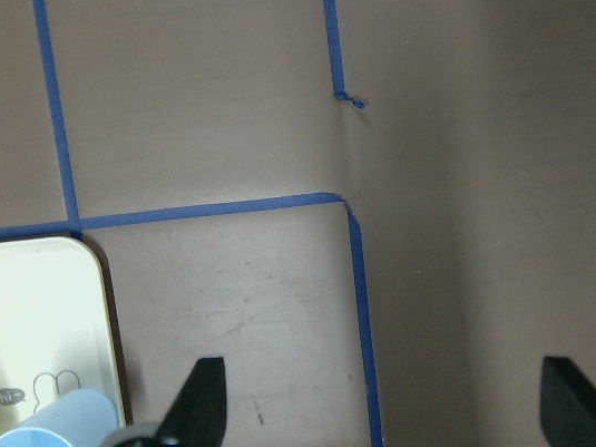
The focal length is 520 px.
In the gripper's camera frame, the direction toward the light blue cup is down.
The camera's distance to the light blue cup comes out to 40.3 cm.
The horizontal offset in the image from the tool tip to the light blue cup is 22.2 cm to the left.
